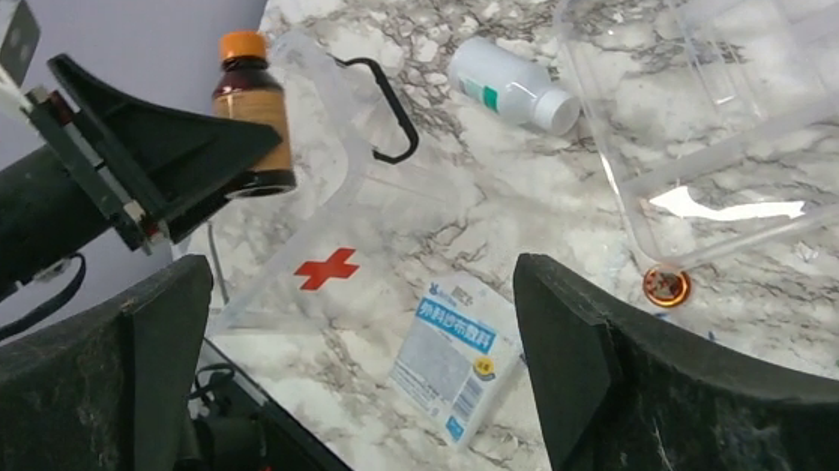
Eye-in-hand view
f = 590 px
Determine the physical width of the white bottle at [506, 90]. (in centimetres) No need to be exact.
4
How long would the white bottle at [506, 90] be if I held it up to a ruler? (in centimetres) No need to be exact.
10
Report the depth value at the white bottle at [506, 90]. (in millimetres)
407
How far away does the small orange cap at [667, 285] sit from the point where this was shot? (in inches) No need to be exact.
14
